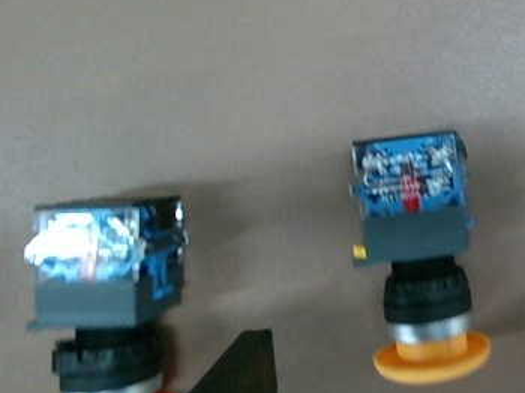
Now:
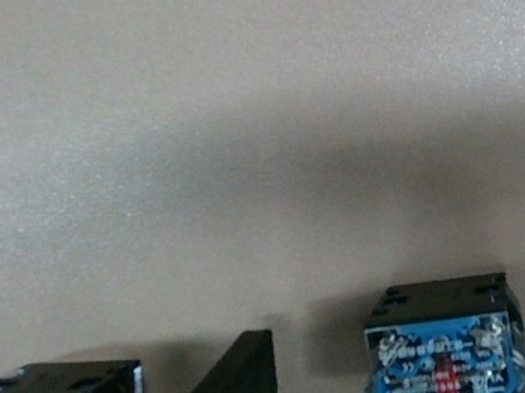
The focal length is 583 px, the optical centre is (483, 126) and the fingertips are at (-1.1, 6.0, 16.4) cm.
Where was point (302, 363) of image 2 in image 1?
[301, 198]
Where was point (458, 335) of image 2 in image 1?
[418, 151]
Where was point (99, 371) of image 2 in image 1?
[152, 198]
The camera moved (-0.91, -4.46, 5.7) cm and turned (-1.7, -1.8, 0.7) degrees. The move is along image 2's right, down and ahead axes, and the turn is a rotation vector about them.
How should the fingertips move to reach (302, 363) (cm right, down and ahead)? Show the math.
Match in image 1: (301, 198)
Lens distortion: small
Corrected for the turn = (301, 198) rotated by (1.7, 1.8, -0.7) degrees = (322, 182)
Shift in y = 182 - 363 = -181 px
Pixels from centre = 182 - 126 = 56 px
Depth = (focal length · move down - pixels from centre · move ahead) / shift = (583 · (-4.46) - 56 · 5.7) / (-181) = (-2600.18 - 319.2) / (-181) = -2919.38 / (-181) = 16.1 cm
Right of the camera = (x - centre x) · depth / focal length = (302 - 483) · 16.1 / 583 = -5.0 cm
Down from the camera = (y - centre y) · depth / focal length = (363 - 126) · 16.1 / 583 = 6.5 cm
From the fingertips = (right, down, depth) - fingertips = (-5.0, 6.5, 16.1) - (-1.1, 6.0, 16.4) = (-3.9, 0.5, -0.3) cm
Between the fingers? maybe
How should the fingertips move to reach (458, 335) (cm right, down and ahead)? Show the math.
Match in image 1: (418, 151)
Lens distortion: small
Corrected for the turn = (418, 151) rotated by (1.7, 1.8, -0.7) degrees = (437, 134)
Shift in y = 134 - 335 = -201 px
Pixels from centre = 134 - 126 = 8 px
Depth = (focal length · move down - pixels from centre · move ahead) / shift = (583 · (-4.46) - 8 · 5.7) / (-201) = (-2600.18 - 45.6) / (-201) = -2645.78 / (-201) = 13.2 cm
Right of the camera = (x - centre x) · depth / focal length = (458 - 483) · 13.2 / 583 = -0.6 cm
Down from the camera = (y - centre y) · depth / focal length = (335 - 126) · 13.2 / 583 = 4.7 cm
From the fingertips = (right, down, depth) - fingertips = (-0.6, 4.7, 13.2) - (-1.1, 6.0, 16.4) = (0.5, -1.3, -3.2) cm
Between the fingers? maybe
